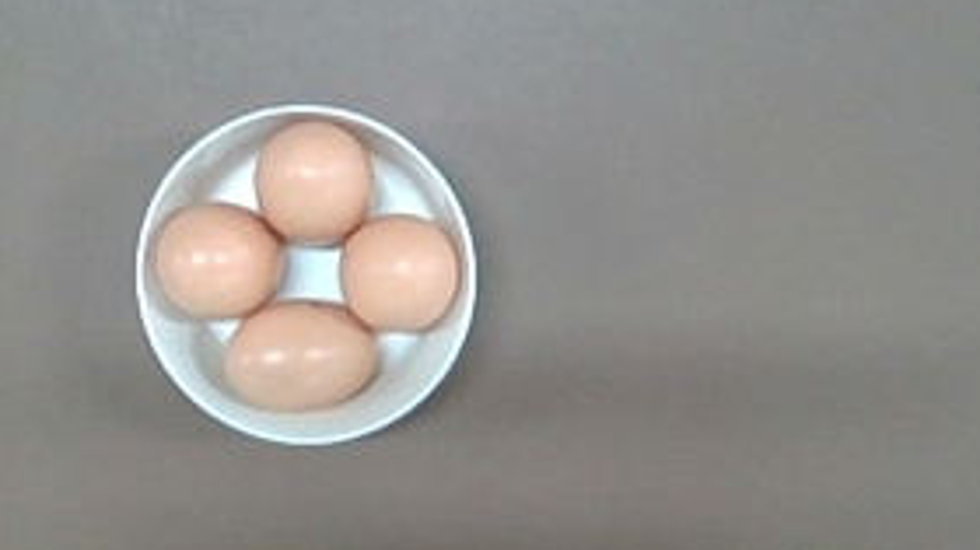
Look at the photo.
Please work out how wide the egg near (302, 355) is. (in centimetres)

About 5.4cm

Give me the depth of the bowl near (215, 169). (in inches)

About 19.4in

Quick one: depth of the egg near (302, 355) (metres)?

About 0.484m

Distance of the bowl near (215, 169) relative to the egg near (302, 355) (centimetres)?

About 7.5cm

